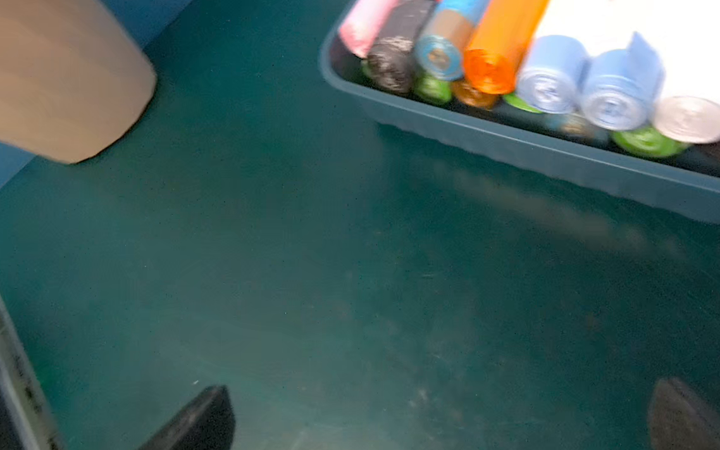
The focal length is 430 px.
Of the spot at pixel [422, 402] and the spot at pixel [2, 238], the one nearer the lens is the spot at pixel [422, 402].
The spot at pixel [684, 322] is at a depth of 0.235 m.
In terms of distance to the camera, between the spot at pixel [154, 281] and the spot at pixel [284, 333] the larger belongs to the spot at pixel [154, 281].
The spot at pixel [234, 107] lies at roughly 0.501 m from the camera.
